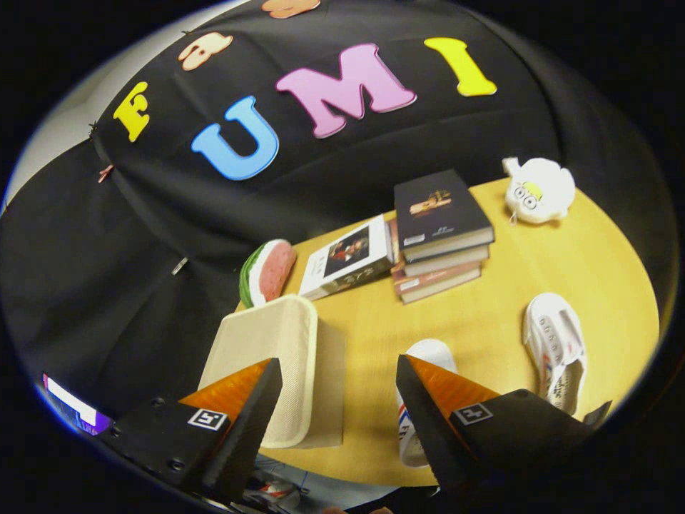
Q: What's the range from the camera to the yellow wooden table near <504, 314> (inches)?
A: 12.2 inches
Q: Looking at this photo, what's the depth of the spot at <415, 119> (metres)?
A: 0.588 metres
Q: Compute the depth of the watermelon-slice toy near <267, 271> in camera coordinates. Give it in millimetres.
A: 653 millimetres
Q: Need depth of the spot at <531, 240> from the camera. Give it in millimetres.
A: 375 millimetres
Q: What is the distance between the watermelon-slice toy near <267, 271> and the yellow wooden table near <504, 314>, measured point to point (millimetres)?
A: 598 millimetres
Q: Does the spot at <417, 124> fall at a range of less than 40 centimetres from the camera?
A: no
